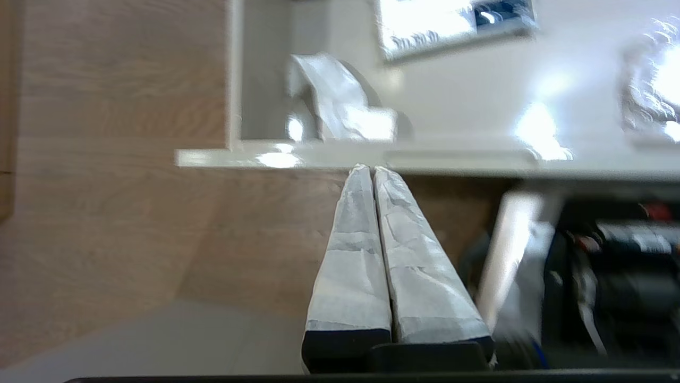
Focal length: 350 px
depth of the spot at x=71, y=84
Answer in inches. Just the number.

46.4

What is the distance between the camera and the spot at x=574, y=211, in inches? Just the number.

22.9

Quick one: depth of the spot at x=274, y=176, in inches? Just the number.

38.6

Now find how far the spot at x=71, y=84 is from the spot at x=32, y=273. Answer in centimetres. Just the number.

69.3

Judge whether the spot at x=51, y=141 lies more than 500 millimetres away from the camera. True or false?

True.

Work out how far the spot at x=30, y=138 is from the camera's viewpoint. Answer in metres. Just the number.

1.229

